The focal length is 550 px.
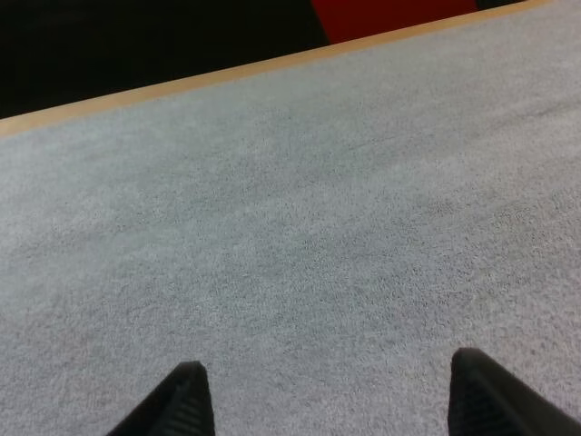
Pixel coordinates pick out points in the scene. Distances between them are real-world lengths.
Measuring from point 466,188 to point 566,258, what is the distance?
106 millimetres

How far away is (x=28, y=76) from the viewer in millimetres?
902

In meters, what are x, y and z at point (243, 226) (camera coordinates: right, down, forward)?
(-0.050, -0.001, 0.478)

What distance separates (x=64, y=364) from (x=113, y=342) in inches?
1.37

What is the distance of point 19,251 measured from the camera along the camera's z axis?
0.481 metres

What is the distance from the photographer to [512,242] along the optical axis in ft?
1.430

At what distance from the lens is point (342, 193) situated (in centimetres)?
49.9

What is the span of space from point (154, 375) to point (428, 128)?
1.171 feet

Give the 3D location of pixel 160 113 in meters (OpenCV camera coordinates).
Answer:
(-0.162, -0.130, 0.635)

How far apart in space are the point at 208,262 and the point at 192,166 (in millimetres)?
140

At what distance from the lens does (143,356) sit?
15.27 inches

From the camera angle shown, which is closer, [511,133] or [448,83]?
[511,133]

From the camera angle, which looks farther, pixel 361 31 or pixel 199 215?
pixel 361 31

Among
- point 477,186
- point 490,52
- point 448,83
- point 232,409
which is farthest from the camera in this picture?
point 490,52

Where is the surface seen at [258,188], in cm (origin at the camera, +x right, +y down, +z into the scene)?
(-4.1, -3.7, 51.6)

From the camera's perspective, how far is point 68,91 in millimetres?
941

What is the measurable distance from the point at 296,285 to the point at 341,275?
36 mm

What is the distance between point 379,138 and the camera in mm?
558

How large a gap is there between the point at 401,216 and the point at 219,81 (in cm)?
33.2

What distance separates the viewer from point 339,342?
38.1 centimetres

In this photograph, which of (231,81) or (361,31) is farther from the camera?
(361,31)

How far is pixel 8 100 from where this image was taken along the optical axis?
2.991 ft

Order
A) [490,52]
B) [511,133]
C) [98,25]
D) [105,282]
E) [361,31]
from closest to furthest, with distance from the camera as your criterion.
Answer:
[105,282] → [511,133] → [490,52] → [98,25] → [361,31]
